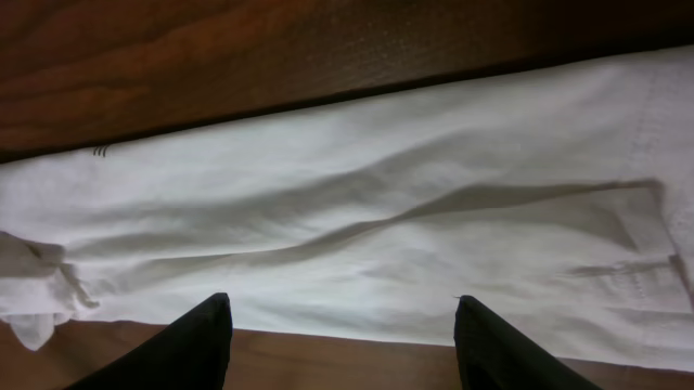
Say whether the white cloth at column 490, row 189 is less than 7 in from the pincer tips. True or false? true
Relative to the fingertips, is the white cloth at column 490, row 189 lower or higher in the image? higher
